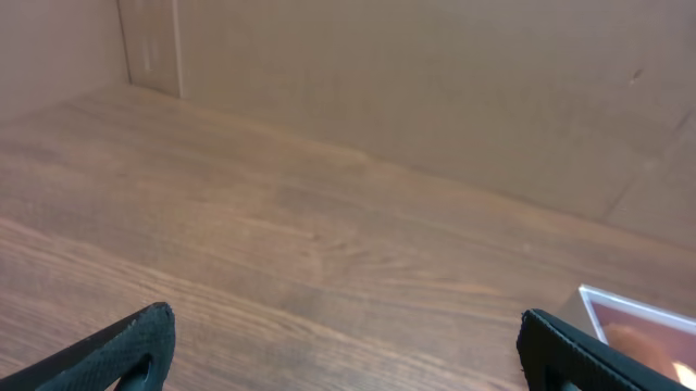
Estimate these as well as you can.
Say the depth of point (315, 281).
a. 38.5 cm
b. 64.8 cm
a.
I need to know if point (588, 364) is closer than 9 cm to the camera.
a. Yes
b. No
a.
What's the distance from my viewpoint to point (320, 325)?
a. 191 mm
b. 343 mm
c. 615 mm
b.
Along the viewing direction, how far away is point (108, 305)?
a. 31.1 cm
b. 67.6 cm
a.
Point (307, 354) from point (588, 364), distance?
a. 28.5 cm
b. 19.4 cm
a.
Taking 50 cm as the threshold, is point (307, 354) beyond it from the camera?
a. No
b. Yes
a.
